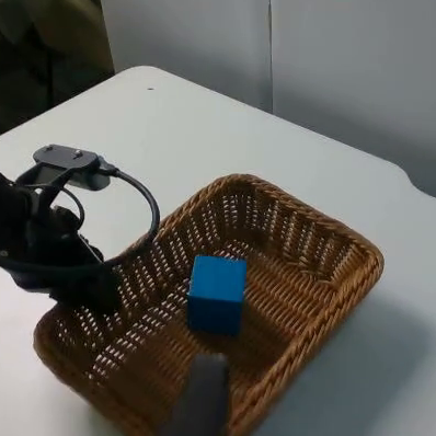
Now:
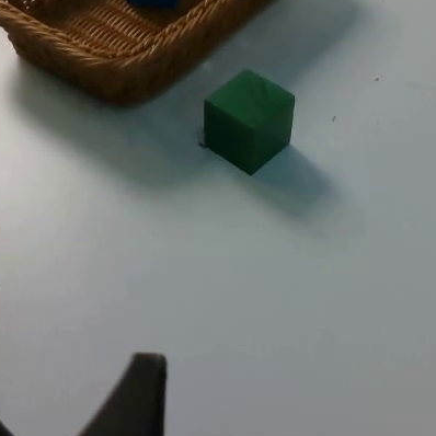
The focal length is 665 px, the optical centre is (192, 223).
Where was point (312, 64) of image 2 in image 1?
[387, 408]
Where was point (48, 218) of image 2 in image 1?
out of view
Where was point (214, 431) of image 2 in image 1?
out of view
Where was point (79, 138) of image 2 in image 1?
out of view
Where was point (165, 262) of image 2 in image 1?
out of view
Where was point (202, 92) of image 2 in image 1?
out of view
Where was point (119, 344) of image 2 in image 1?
out of view
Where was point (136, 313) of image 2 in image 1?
out of view
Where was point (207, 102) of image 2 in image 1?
out of view
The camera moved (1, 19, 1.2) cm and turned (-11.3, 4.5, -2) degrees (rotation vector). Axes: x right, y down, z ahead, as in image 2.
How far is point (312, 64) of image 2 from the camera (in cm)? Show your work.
Match in image 1: (387, 408)
Lens distortion: small
Corrected for the turn = (387, 408) rotated by (11.3, -4.5, 2) degrees = (322, 276)
Disparity in y = 276 − 64 = 212 px
Pixels from centre = 276 − 223 = 53 px
Depth = (focal length × move down − pixels from centre × move ahead) / disparity = (665 × 19 − 53 × 1.2) / 212 = (12635 − 63.6) / 212 = 12571.4 / 212 = 59.3 cm
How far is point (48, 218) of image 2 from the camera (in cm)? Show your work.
Match in image 1: out of view, so can't triangulate
Estimated depth ≈ 49.1 cm
